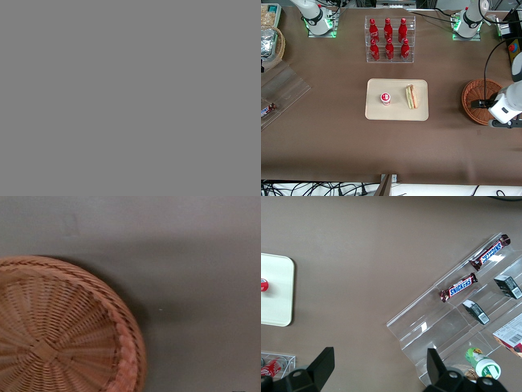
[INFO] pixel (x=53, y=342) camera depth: 0.482 m
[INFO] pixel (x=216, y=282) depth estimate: 0.448 m
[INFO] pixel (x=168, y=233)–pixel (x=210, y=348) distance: 0.191 m
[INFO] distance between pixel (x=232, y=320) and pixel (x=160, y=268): 0.136 m
